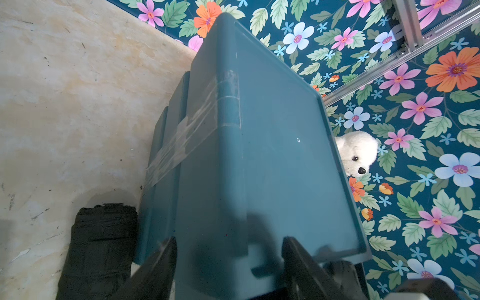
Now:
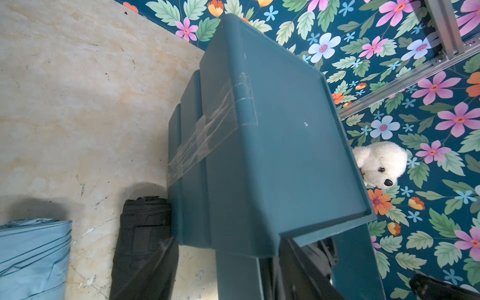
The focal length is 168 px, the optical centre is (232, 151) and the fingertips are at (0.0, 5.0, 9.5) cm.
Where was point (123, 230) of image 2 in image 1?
[73, 245]
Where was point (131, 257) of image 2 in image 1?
[80, 280]
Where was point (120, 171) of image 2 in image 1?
[67, 175]
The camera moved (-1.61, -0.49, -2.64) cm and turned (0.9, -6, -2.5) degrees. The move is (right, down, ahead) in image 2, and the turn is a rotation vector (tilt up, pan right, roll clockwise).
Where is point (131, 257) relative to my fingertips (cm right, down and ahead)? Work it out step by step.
In image 1: (80, 280)
Lens distortion: small
Without the rotation = (80, 280) rotated by (-0.9, 6, 2.5) degrees = (103, 267)
Shift in x = 103 − 131 = -28 px
Pixels from centre = 103 − 232 = -129 px
Depth = (focal length × move right − pixels from centre × move ahead) ÷ shift = (168 × (-1.61) − (-129) × (-2.64)) ÷ (-28) = (-270.48 − 340.56) ÷ (-28) = -611.04 ÷ (-28) = 21.8 cm
Right of the camera ≈ -13.2 cm
Down from the camera ≈ 13.0 cm
Offset = (right, down, depth) − fingertips = (-13.2, 13.0, 21.8) − (0.0, 5.0, 9.5) = (-13.2, 8.0, 12.3) cm
Between the fingers? no
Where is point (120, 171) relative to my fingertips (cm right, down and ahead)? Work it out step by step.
In image 1: (67, 175)
Lens distortion: small
Without the rotation = (67, 175) rotated by (-0.9, 6, 2.5) degrees = (97, 169)
Shift in x = 97 − 120 = -23 px
Pixels from centre = 97 − 232 = -135 px
Depth = (focal length × move right − pixels from centre × move ahead) ÷ shift = (168 × (-1.61) − (-135) × (-2.64)) ÷ (-23) = (-270.48 − 356.4) ÷ (-23) = -626.88 ÷ (-23) = 27.3 cm
Right of the camera ≈ -18.2 cm
Down from the camera ≈ 3.0 cm
Offset = (right, down, depth) − fingertips = (-18.2, 3.0, 27.3) − (0.0, 5.0, 9.5) = (-18.2, -2.0, 17.8) cm
Between the fingers? no
